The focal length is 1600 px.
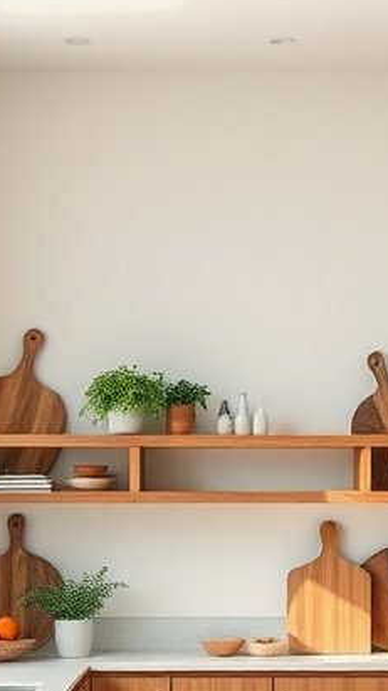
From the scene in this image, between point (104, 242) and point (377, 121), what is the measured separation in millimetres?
1230

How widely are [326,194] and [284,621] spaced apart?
1771mm

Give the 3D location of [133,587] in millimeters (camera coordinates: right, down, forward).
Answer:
(-252, 997, 6576)

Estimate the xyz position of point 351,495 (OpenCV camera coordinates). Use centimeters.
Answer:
(62, 59, 630)

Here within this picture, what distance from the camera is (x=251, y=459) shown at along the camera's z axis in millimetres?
6611

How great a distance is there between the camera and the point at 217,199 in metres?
6.72

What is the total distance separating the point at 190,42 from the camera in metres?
6.33

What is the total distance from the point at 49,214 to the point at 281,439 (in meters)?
1.38

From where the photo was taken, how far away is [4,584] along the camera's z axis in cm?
656

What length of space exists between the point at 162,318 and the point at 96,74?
104cm

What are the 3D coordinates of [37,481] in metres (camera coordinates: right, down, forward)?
(-0.62, 0.54, 6.36)

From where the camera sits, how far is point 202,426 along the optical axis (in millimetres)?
6587

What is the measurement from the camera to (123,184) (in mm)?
6741

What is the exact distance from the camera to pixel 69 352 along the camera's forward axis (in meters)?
6.68

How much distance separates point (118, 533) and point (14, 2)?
2.13 metres

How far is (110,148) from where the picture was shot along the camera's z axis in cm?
676

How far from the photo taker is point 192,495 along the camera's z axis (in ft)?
20.7

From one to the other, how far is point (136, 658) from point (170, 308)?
1450 millimetres
